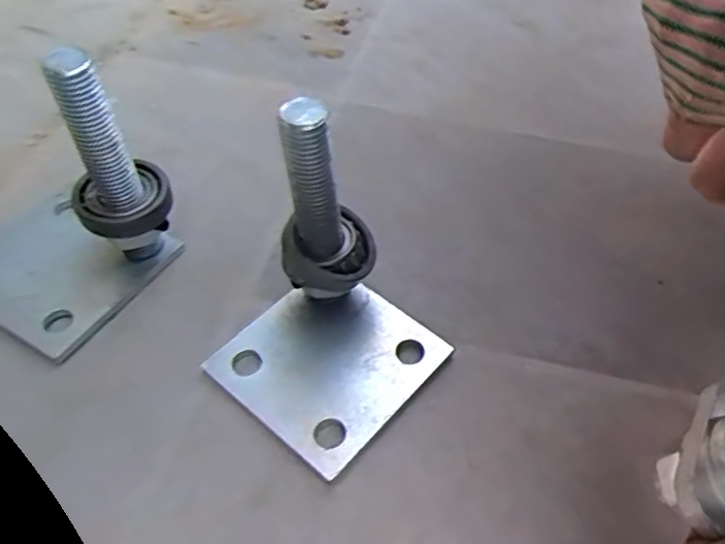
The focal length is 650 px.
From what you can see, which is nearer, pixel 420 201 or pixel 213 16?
pixel 420 201

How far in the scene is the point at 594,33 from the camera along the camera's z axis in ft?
1.79

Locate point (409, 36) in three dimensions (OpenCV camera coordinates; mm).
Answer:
(41, -201, 552)

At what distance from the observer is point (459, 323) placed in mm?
375

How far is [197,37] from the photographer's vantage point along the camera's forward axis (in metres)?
0.55

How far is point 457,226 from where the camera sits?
0.43 metres

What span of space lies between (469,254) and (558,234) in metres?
0.06

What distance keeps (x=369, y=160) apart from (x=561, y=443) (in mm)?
237

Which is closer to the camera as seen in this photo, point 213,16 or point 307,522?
point 307,522

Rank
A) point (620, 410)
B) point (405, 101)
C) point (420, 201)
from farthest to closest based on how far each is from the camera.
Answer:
1. point (405, 101)
2. point (420, 201)
3. point (620, 410)

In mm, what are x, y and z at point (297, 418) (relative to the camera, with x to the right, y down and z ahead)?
(-33, 76, 340)

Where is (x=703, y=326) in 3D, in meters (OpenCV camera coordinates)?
(0.205, 0.033, 0.373)

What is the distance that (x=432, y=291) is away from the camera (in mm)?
394

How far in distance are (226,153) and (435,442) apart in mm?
254

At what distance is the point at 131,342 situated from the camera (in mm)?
372

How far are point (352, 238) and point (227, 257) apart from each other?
96 mm

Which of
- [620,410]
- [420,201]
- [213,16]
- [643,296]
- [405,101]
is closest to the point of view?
[620,410]

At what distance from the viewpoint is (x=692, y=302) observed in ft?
1.26

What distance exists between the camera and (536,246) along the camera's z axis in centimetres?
41.2

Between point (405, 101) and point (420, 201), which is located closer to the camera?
point (420, 201)

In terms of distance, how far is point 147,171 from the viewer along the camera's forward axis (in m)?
0.39

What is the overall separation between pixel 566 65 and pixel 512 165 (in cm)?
13.0

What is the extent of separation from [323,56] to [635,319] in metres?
0.32
